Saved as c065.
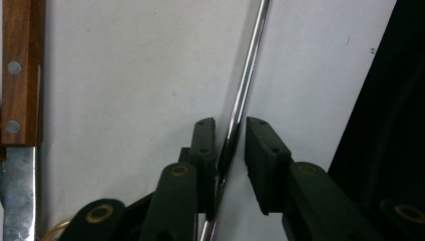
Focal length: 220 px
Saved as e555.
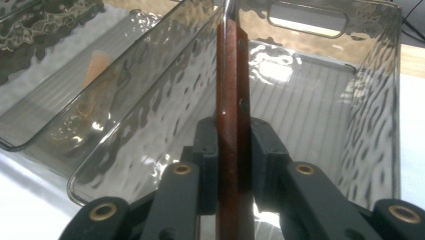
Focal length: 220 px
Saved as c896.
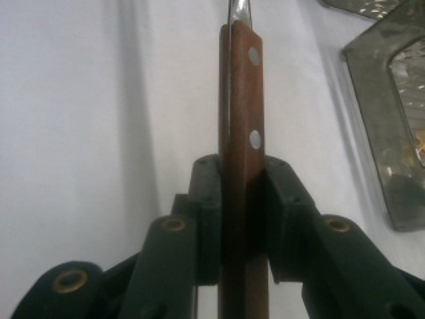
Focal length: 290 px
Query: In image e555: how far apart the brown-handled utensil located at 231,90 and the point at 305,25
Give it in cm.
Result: about 22.0 centimetres
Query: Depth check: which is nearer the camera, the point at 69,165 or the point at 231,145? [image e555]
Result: the point at 231,145
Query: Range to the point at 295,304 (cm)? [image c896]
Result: about 14.7 centimetres
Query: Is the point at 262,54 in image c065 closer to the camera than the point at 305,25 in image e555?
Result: yes
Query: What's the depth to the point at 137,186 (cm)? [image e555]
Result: about 17.2 centimetres
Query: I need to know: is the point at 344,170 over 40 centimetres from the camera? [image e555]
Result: no
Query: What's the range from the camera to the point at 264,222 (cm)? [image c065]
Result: about 11.0 centimetres
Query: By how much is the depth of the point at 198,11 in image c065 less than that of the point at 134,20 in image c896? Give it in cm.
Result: 4.0 centimetres
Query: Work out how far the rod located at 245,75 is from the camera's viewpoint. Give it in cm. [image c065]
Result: about 11.3 centimetres
